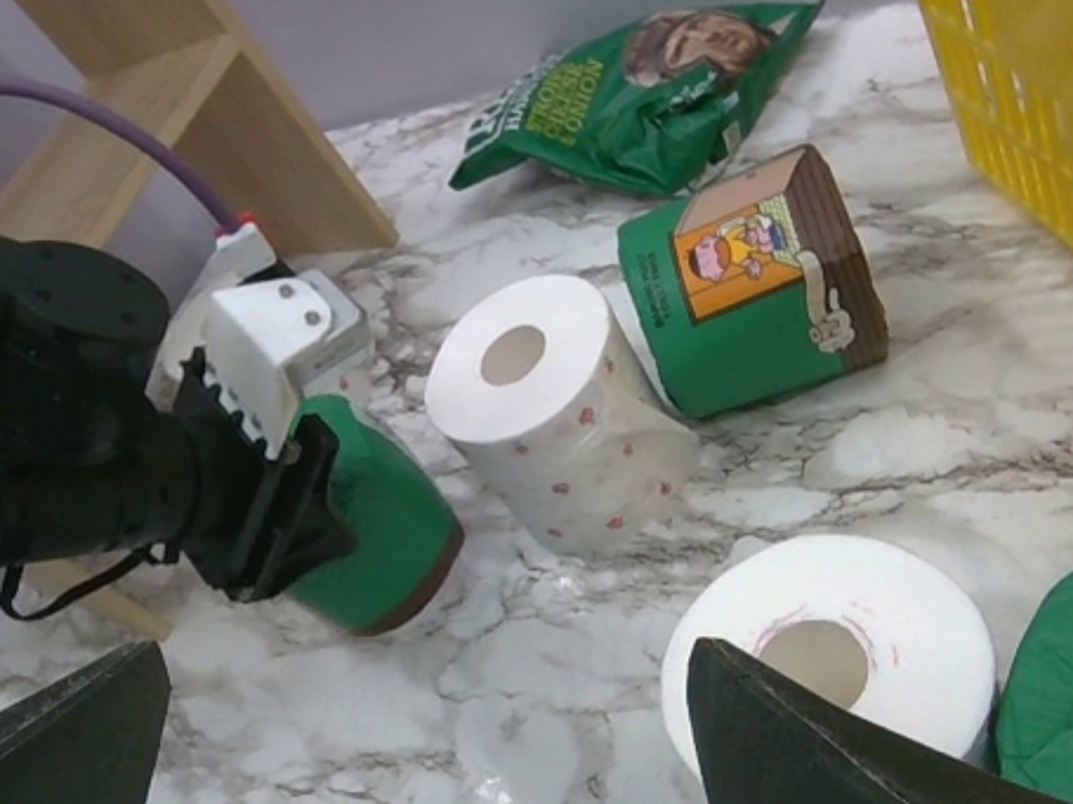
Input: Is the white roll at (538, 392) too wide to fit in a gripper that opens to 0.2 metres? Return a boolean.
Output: False
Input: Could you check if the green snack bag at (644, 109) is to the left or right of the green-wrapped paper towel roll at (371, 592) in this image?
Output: right
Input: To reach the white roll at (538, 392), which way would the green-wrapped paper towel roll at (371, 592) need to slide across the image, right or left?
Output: right
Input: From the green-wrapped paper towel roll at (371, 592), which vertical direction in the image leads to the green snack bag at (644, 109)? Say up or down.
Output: up
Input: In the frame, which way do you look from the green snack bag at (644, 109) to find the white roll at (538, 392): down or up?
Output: down
